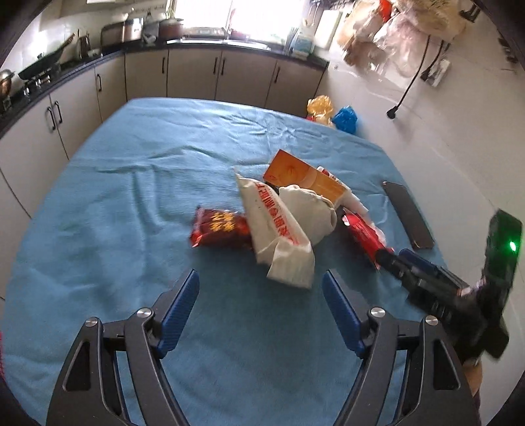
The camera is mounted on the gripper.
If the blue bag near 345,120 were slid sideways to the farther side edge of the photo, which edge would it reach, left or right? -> left
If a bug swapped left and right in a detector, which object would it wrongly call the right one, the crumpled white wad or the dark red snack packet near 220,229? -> the dark red snack packet
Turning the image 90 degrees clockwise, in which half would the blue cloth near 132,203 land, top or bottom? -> top
